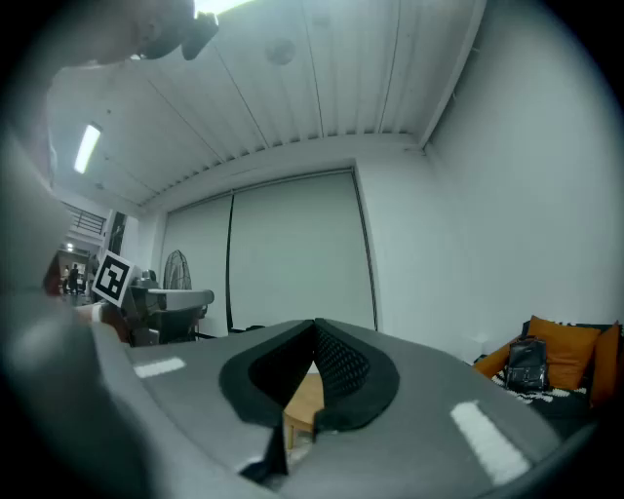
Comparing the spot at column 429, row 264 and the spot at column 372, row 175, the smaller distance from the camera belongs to the spot at column 429, row 264.
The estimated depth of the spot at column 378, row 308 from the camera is 1.31 m.
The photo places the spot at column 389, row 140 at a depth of 1.46 m.
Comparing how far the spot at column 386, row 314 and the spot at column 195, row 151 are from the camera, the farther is the spot at column 195, row 151.
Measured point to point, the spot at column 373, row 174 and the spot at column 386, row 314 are 1.46 m apart.
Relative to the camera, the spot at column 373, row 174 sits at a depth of 1.50 m.
